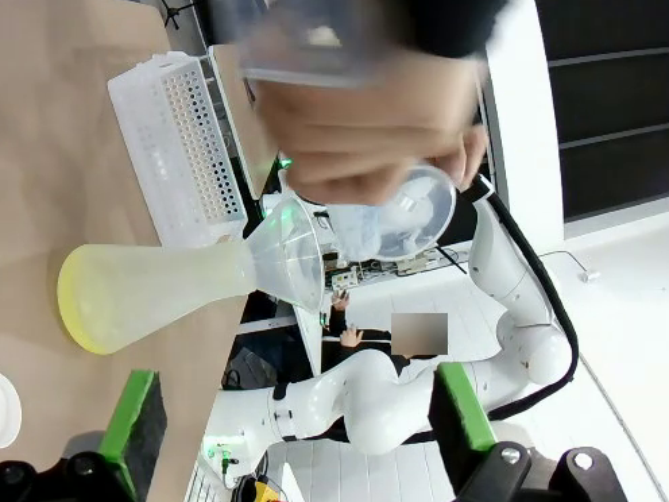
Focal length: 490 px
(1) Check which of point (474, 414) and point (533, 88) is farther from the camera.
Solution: Point (533, 88).
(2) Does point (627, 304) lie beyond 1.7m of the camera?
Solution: Yes.
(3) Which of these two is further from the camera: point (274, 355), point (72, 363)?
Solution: Point (274, 355).
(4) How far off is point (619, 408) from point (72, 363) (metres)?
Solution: 3.49m.
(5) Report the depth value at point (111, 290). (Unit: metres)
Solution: 0.39m.
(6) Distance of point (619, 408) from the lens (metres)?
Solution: 2.88m.
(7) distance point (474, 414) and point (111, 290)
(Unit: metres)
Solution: 0.35m.
